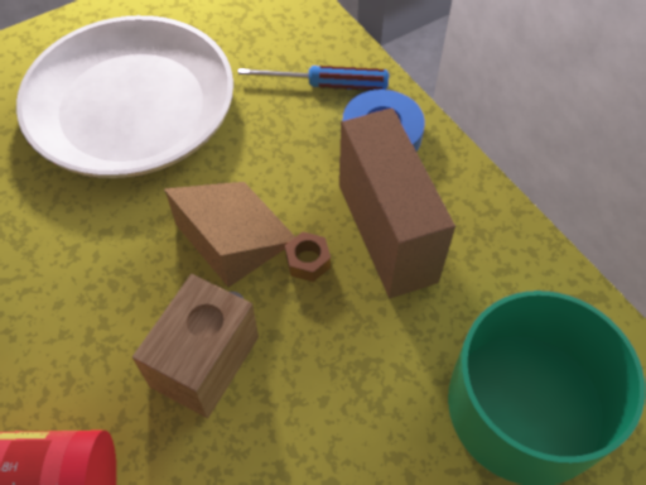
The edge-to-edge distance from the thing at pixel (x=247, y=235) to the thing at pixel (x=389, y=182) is 5 centimeters.
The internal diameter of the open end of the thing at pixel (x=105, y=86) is 18 centimeters.
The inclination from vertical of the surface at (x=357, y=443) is 90 degrees.
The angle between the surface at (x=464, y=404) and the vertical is 0 degrees.
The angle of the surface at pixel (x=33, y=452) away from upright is 67 degrees.
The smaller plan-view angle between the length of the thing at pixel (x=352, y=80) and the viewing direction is 86 degrees.
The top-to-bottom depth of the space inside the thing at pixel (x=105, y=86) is 2 centimeters.
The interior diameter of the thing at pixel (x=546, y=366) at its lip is 11 centimeters.
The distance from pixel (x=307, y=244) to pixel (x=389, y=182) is 9 centimeters.
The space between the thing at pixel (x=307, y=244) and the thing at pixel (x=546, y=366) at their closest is 12 centimeters.
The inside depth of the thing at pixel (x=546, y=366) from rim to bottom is 6 centimeters.
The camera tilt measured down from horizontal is 58 degrees.
